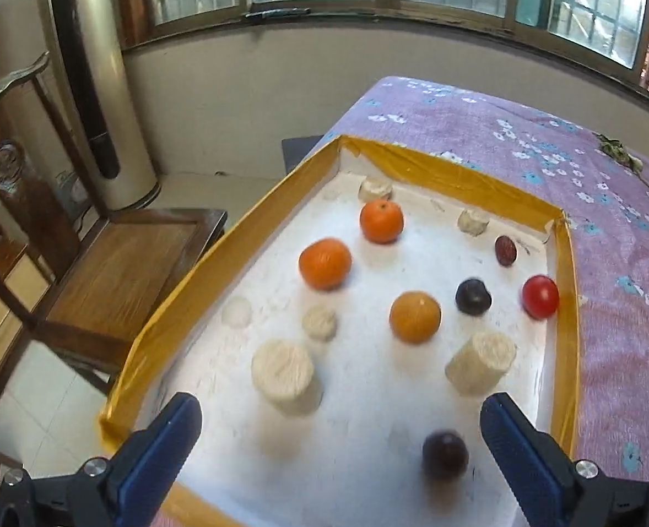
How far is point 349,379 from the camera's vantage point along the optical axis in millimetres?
189

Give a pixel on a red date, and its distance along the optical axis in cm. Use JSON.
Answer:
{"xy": [506, 250], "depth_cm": 24.9}

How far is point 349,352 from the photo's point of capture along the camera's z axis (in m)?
0.20

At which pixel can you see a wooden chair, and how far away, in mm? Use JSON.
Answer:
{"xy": [124, 270], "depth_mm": 660}

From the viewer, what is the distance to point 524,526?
115mm

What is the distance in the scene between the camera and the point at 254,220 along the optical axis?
235 mm

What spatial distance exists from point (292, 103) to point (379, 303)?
1.41 metres

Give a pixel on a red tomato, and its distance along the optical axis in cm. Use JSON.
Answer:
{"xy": [540, 297], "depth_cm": 20.6}

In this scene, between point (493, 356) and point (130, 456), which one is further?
point (493, 356)

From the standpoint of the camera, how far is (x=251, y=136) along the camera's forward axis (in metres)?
1.58

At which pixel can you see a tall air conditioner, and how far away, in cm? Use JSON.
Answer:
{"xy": [86, 82], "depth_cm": 110.6}

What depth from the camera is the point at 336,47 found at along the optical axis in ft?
3.81

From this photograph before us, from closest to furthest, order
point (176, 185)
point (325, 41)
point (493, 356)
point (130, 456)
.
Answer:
point (130, 456) < point (493, 356) < point (325, 41) < point (176, 185)

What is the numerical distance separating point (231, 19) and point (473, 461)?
1688mm

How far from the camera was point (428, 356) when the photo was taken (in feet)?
0.65

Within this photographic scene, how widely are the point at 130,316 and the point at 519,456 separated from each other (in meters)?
0.67

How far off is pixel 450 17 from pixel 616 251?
1.24 metres

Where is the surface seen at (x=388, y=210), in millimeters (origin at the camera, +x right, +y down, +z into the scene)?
(49, -41, 254)

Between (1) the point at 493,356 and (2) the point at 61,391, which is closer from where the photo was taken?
(1) the point at 493,356

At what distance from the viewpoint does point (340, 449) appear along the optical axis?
0.16 m

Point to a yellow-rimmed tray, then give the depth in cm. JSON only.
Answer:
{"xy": [455, 175], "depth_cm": 29.2}

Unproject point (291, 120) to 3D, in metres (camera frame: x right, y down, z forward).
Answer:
(-0.155, -0.663, 1.468)
